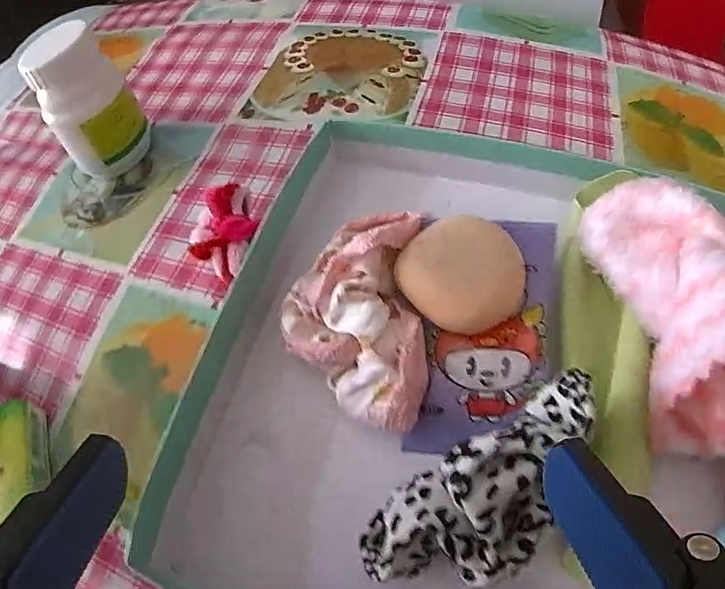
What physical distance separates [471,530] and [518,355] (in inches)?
2.89

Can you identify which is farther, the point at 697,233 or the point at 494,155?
the point at 494,155

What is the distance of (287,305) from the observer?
0.212 m

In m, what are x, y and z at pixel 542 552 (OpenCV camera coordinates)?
(0.069, 0.097, 0.164)

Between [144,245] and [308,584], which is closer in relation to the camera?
[308,584]

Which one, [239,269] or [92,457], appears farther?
[239,269]

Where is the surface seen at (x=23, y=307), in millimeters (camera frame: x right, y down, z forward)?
(-204, 8, 254)

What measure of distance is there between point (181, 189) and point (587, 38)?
313mm

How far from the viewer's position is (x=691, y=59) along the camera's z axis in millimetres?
306

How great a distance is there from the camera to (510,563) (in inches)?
5.35

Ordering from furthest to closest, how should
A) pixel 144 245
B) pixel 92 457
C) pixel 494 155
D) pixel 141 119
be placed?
pixel 141 119
pixel 144 245
pixel 494 155
pixel 92 457

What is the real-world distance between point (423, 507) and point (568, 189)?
17.8 cm

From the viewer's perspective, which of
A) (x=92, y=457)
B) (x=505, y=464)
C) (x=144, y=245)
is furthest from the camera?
(x=144, y=245)

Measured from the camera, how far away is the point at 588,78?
0.297 meters

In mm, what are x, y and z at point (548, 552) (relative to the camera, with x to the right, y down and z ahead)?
(72, 97, 163)

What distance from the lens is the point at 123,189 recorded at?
0.296m

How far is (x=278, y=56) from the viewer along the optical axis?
0.343m

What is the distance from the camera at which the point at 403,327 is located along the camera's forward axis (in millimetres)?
187

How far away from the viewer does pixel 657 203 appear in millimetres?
179

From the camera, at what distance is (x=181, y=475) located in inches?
7.18

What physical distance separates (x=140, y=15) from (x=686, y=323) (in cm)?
52.1

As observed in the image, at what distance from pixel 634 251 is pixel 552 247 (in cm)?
3.8

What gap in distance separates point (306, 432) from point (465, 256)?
9.5 centimetres
